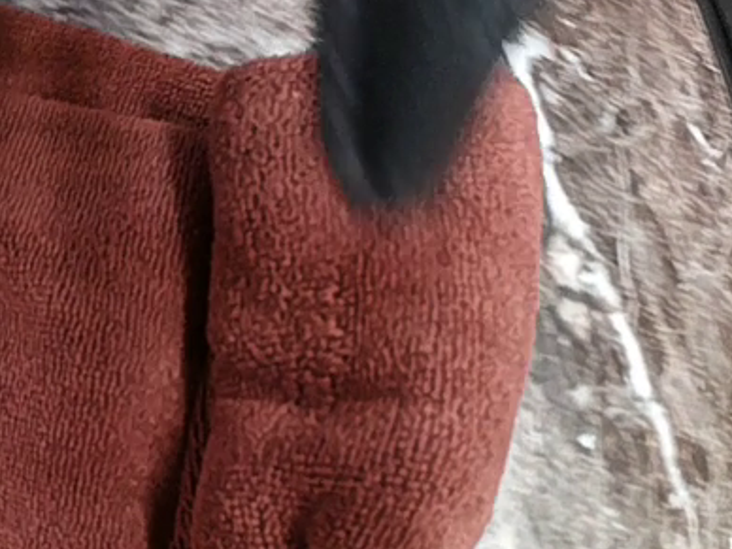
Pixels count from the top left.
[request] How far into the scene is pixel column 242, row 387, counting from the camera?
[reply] ~0.094 metres
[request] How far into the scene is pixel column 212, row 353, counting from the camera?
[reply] ~0.098 metres
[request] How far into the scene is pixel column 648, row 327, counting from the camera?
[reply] ~0.167 metres
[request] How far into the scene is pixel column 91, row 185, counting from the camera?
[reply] ~0.107 metres
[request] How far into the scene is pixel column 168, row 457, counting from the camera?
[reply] ~0.102 metres
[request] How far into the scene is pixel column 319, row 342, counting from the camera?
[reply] ~0.089 metres
